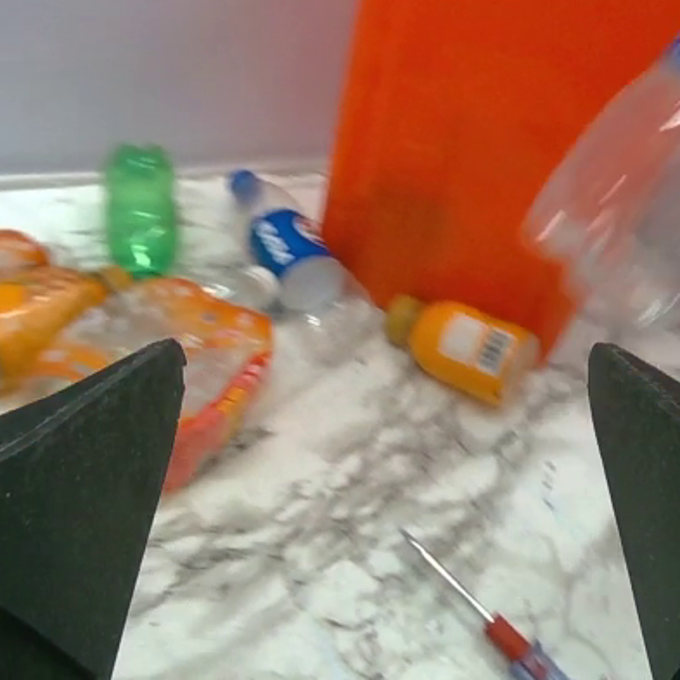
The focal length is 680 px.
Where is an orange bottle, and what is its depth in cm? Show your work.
Position in the image: (476, 352)
Opposite edges: (388, 307), (522, 375)
Size in the image = √((522 - 388)² + (375 - 307)²) = 150 px
True size ≈ 12.3 cm
Distance = focal length × true size / size in the image = 680 × 12.3 / 150 = 55.8 cm
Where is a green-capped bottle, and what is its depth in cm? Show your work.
Position in the image: (142, 222)
Opposite edges: (106, 210), (175, 210)
Size in the image = 175 - 106 = 69 px
True size ≈ 5.3 cm
Distance = focal length × true size / size in the image = 680 × 5.3 / 69 = 52.2 cm
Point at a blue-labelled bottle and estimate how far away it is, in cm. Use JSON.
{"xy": [319, 289], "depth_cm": 55.6}
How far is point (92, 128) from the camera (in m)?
0.64
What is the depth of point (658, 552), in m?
0.11
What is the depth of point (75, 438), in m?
0.10
